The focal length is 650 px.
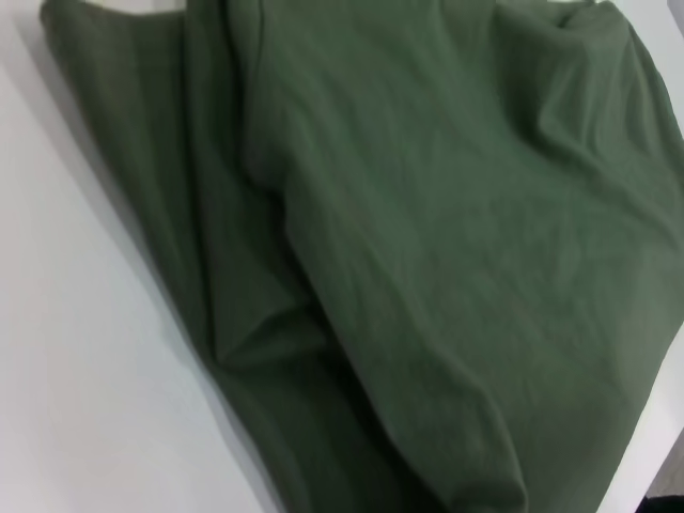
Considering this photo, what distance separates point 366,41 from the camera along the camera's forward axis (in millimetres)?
273

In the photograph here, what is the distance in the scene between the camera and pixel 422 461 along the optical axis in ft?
0.754

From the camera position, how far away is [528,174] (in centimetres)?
35.8

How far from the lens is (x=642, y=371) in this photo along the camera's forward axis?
0.379 m

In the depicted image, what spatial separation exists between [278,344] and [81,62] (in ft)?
0.341

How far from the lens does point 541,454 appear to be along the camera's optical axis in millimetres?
285

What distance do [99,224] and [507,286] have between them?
19.7cm

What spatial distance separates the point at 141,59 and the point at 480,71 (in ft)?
0.587

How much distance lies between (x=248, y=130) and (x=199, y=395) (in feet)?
0.291

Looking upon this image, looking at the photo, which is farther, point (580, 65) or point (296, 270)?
point (580, 65)

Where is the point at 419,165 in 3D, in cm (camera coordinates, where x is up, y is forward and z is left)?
(4.3, 29.1, -3.8)

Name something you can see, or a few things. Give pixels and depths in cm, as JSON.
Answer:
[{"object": "shirt", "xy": [460, 246], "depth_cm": 29.7}]

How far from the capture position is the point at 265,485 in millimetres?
195

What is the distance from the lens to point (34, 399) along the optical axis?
0.159 meters

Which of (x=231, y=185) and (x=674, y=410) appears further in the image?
(x=674, y=410)

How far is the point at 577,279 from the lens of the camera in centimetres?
36.4

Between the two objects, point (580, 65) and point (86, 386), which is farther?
point (580, 65)

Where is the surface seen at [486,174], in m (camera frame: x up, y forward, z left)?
(0.044, 0.328, -0.076)
